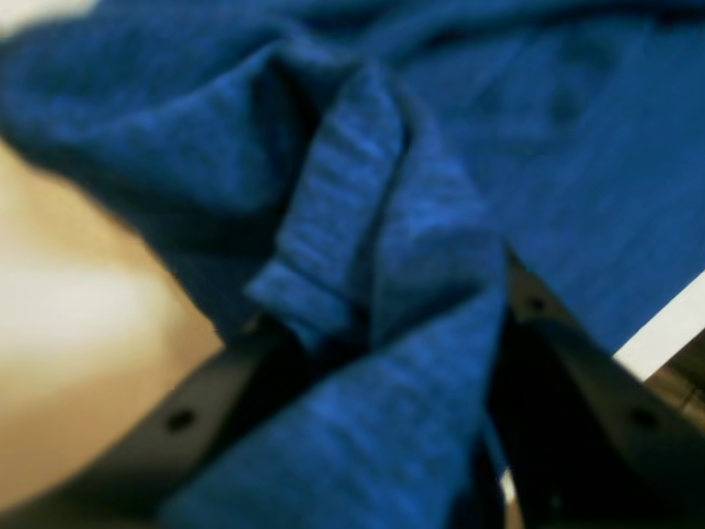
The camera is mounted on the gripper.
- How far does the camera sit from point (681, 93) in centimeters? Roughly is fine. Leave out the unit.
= 15
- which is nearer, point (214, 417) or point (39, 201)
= point (214, 417)
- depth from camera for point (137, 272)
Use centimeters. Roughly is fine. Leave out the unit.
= 16
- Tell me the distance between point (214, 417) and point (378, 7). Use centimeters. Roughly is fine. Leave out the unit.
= 11
